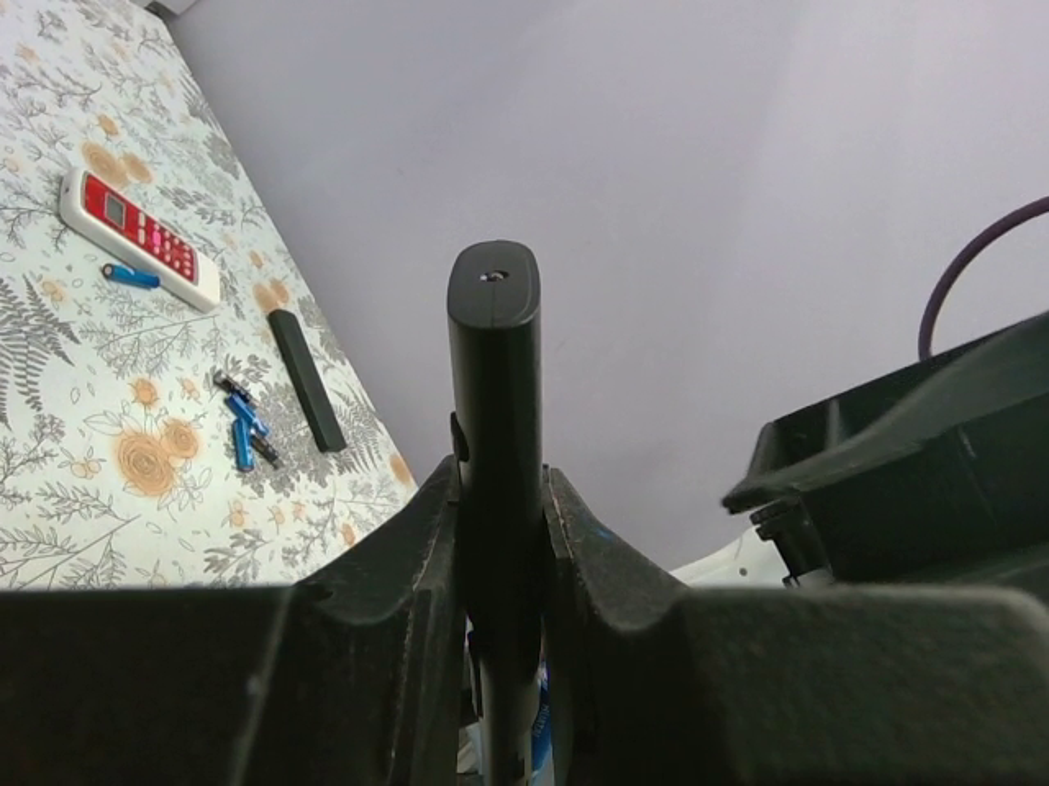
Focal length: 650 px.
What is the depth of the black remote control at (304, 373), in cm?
65.9
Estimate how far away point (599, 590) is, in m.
0.076
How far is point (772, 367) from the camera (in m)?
0.747
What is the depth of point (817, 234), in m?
0.714
